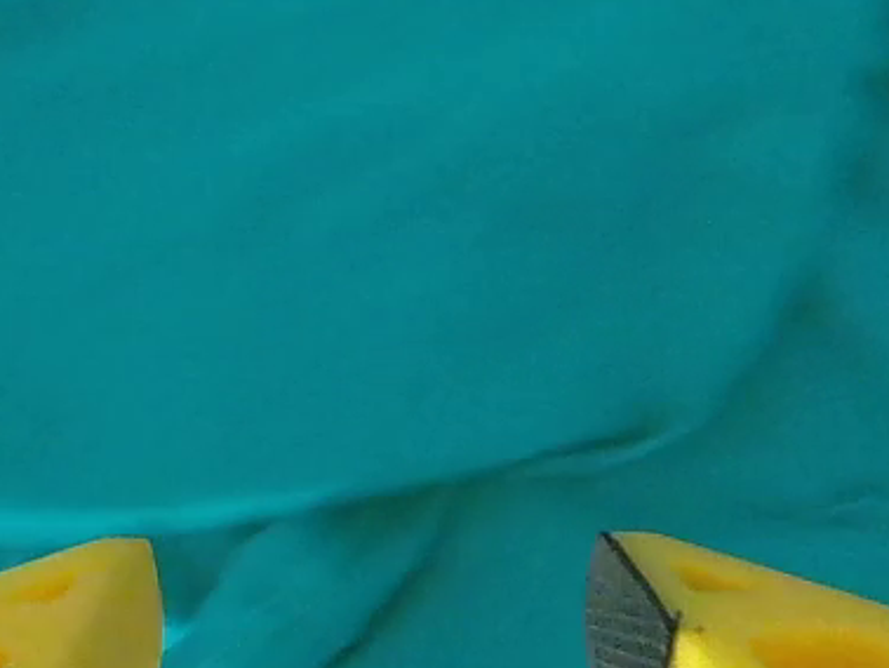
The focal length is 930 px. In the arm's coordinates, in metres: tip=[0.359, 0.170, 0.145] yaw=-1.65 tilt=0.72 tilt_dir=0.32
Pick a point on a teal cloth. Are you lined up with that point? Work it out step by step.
Teal cloth: at (377, 234)
Spot straight below the gripper: (548, 492)
Gap right in the picture ≈ -0.038 m
Gap up in the picture ≈ 0.060 m
Picture right, in the arm's axes = (cos(yaw), sin(yaw)) = (cos(-1.65), sin(-1.65)) = (-0.079, -0.997)
Picture up, in the arm's axes = (-sin(yaw), cos(yaw)) = (0.997, -0.079)
Move = gap right · picture right + gap up · picture up = -0.038 · (-0.079, -0.997) + 0.060 · (0.997, -0.079) = (0.063, 0.033) m
Goal = tip + move = (0.359, 0.170) + (0.063, 0.033) = (0.422, 0.203) m
Distance to move = √(0.063² + 0.033²) = 0.071 m
Lined up (within 0.02 m)? 0.071 ≥ 0.02, so no
